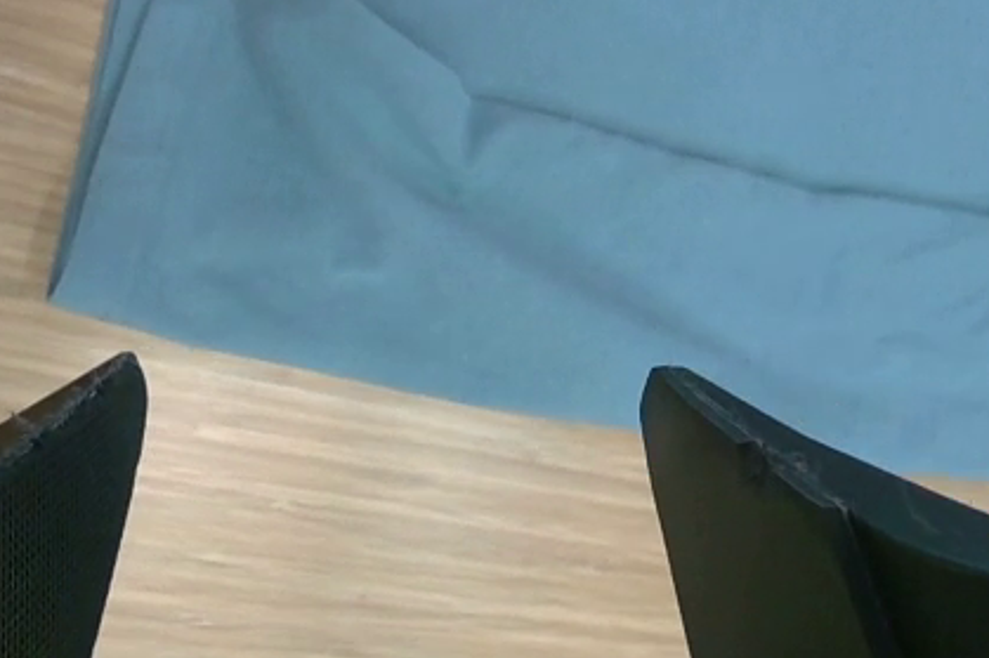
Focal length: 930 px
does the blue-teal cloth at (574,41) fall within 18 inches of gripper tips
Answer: yes
